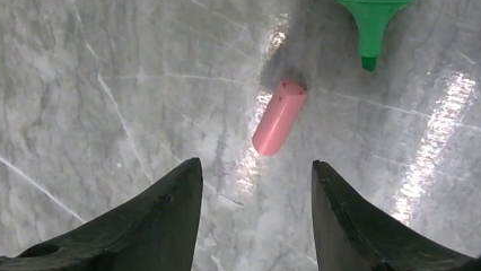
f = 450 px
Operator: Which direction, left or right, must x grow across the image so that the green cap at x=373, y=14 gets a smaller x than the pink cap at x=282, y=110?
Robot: left
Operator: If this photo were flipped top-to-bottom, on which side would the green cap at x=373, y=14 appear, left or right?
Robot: right
